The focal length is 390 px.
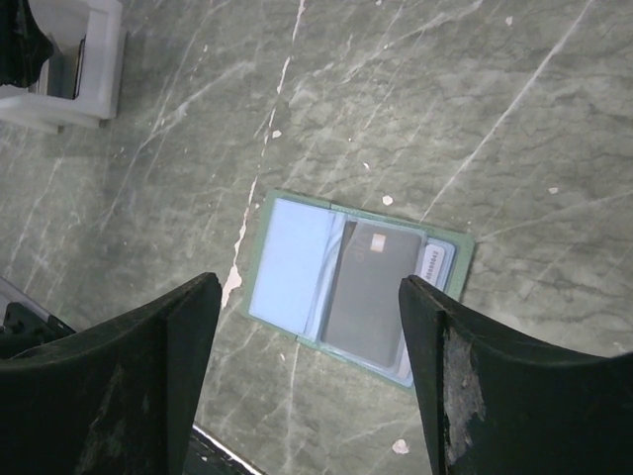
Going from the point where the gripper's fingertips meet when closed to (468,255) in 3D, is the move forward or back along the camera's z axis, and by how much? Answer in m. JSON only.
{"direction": "forward", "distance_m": 0.085}

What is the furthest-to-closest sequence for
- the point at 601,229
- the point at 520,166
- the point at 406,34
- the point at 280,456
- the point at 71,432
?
the point at 280,456 > the point at 406,34 > the point at 520,166 > the point at 601,229 > the point at 71,432

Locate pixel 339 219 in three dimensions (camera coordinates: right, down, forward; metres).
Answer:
(0.011, -0.011, 0.271)

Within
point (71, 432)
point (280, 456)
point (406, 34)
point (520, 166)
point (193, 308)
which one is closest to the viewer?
point (71, 432)

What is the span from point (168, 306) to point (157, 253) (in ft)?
0.951

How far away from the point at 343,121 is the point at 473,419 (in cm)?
24.0

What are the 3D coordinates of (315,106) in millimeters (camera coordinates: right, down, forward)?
(-7, -98, 298)

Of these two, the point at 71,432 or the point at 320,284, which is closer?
the point at 71,432

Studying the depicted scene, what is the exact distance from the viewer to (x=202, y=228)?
34.7 centimetres

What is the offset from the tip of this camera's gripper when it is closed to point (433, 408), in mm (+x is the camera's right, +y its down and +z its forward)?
(33, 31, -44)

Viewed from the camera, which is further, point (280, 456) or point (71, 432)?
point (280, 456)

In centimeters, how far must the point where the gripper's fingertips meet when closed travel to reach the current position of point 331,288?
12.9

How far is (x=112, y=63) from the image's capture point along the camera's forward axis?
0.395 metres

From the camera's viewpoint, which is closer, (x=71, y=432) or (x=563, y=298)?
(x=71, y=432)

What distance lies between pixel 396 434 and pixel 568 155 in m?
0.197

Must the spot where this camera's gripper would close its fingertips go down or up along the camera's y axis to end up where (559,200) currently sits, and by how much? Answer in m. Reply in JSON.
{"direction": "up", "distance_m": 0.036}

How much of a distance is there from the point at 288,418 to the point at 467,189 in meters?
0.206

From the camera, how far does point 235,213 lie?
32.9 cm

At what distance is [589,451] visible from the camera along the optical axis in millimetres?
50

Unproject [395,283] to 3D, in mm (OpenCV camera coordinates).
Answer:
(47, 32, 256)

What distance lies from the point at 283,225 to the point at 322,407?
0.442 ft

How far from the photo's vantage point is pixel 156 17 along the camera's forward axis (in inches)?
15.91

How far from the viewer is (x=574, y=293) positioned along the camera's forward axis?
0.207 meters

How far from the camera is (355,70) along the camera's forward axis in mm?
283

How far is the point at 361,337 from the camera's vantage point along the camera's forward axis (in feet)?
0.864

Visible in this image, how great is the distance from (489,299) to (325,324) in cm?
11.1

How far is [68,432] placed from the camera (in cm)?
6.3
